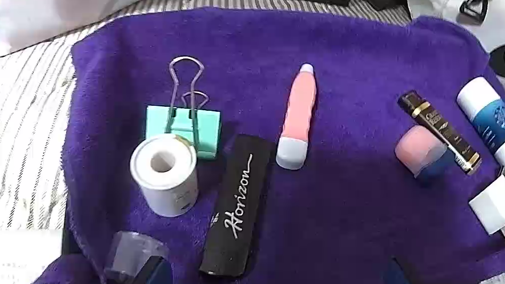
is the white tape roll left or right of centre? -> Left
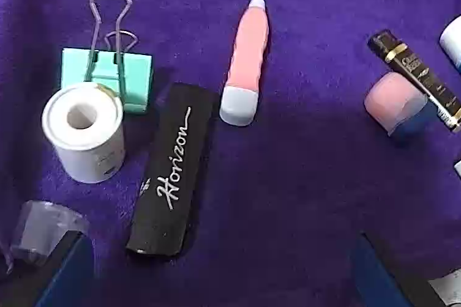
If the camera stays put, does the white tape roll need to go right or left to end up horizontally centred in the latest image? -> Right
